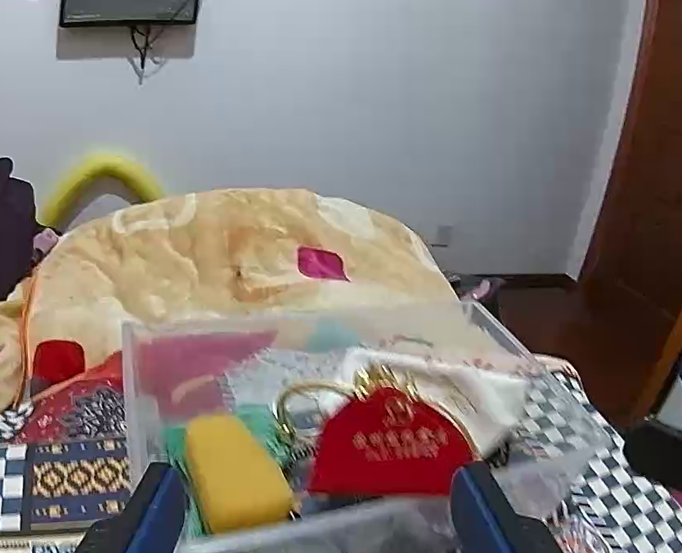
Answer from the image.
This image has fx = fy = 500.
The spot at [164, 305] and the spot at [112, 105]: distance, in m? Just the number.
0.95
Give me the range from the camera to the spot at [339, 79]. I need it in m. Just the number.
1.59
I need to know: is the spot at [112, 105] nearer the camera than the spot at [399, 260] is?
No.
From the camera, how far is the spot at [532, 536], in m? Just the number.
0.08
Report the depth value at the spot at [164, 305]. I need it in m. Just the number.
0.71
